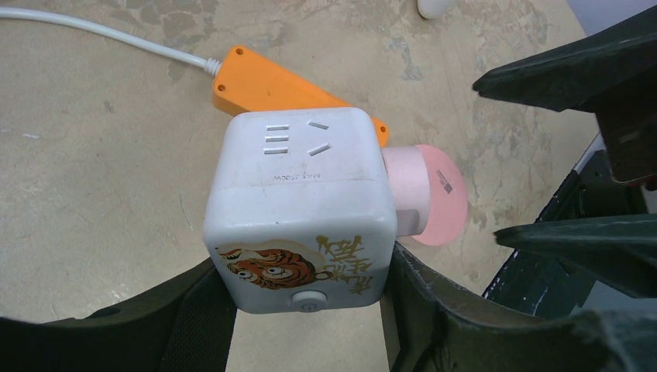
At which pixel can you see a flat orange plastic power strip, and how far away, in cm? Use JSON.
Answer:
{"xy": [272, 81], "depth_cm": 28.0}

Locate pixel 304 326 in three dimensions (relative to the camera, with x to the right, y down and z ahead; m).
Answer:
(-0.026, 0.122, 0.293)

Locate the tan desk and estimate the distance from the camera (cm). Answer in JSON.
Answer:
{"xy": [93, 171], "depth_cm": 24.8}

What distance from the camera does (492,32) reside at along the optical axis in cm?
44.6

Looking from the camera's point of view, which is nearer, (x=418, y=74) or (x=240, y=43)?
(x=240, y=43)

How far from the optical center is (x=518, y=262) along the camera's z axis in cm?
40.1

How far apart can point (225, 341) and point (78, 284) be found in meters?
0.19

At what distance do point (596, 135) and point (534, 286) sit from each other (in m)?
0.28

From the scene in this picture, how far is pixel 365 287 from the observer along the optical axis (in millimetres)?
117

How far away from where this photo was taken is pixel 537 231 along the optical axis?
0.378 feet

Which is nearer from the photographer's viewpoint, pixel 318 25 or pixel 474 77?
pixel 318 25

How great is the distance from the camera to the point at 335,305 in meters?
0.13

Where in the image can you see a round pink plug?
[429, 194]

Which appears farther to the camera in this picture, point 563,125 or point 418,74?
point 563,125

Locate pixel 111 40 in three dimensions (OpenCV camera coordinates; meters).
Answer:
(-0.179, -0.119, 0.264)

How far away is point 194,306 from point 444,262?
1.050ft

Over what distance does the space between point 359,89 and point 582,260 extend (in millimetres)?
265

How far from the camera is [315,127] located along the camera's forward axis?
0.11m

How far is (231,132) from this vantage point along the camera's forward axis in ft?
0.38

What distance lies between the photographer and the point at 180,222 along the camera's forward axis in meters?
0.27
